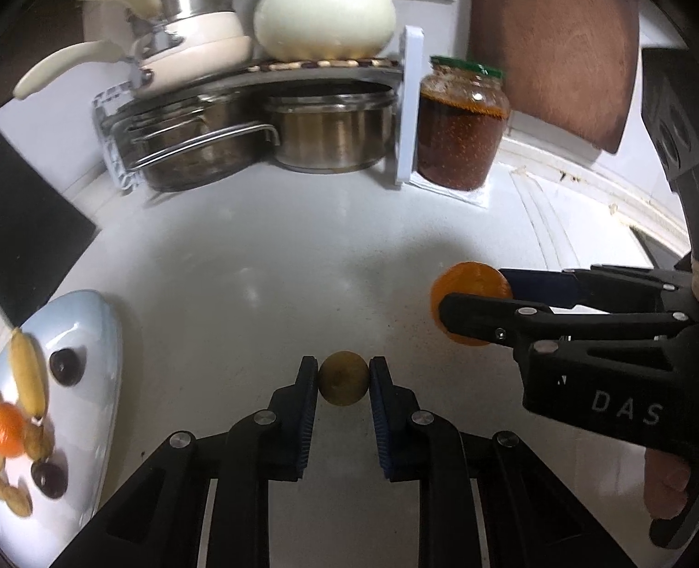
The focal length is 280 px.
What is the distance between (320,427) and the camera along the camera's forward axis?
0.13 meters

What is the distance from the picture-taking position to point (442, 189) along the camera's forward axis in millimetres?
282

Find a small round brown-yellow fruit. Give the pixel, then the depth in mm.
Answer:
[343,379], 109 mm

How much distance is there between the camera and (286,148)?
29.4 centimetres

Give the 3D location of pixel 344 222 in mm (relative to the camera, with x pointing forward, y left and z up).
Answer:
(244, 4, 53)

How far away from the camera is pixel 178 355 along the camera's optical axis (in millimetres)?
153

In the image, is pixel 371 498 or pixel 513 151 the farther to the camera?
pixel 513 151

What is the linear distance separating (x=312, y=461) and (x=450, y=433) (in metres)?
0.08

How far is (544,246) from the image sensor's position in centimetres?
23.4

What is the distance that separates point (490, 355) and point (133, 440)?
225 millimetres

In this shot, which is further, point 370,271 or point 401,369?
point 370,271

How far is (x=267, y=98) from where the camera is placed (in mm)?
254

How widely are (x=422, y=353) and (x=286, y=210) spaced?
180mm

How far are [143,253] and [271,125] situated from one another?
19.2 centimetres

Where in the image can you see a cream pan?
[195,41]

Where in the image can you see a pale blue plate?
(94, 317)

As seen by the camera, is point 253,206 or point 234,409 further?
point 253,206

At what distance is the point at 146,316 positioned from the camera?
0.17 m

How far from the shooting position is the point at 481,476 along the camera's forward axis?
61mm

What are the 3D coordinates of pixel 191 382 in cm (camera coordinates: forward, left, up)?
(14.1, 9.4, -5.8)
